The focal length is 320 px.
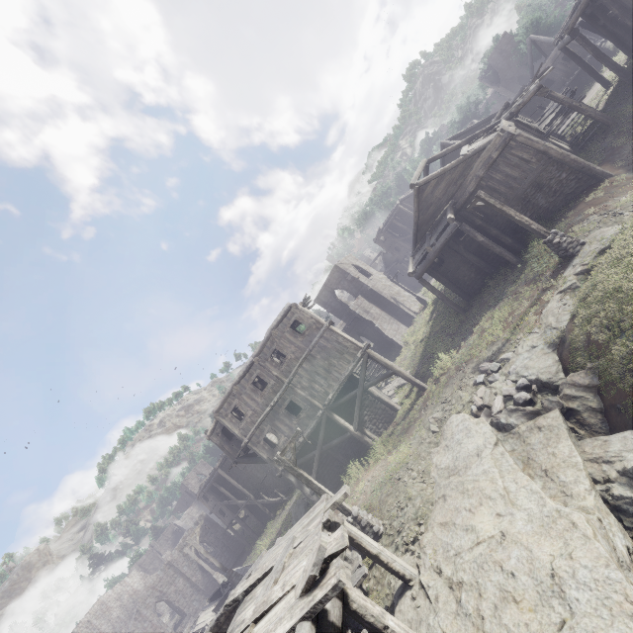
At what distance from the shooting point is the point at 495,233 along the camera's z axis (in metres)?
20.0

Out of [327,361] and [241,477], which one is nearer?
[327,361]

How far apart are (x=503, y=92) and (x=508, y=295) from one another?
60.0 m

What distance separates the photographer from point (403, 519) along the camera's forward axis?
35.8ft

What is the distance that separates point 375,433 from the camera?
21.6 metres

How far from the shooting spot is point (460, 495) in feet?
30.9

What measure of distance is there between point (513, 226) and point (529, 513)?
17633 millimetres

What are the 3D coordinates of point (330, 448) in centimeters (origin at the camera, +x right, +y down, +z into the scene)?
(90, 830, 1989)

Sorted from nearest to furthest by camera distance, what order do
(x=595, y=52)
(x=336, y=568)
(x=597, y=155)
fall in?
(x=336, y=568) < (x=597, y=155) < (x=595, y=52)

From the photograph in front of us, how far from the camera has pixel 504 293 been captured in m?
17.8

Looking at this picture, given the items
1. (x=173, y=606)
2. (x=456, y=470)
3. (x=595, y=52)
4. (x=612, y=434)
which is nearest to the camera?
(x=612, y=434)

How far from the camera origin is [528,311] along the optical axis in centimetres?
1373

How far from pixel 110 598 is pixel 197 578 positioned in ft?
77.7

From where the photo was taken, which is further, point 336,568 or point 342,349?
point 342,349

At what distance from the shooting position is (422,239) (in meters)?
22.8

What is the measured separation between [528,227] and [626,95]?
16.8 m

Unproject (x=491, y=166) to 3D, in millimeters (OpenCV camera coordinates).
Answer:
(10256, -8803, 18594)

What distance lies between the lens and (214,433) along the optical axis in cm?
2283

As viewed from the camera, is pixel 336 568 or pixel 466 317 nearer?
pixel 336 568

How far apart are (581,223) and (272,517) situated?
4080cm

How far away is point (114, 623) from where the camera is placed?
48688 mm

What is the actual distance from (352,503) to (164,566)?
38368 mm

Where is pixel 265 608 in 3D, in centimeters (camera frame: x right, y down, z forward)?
(-96, 551, 597)
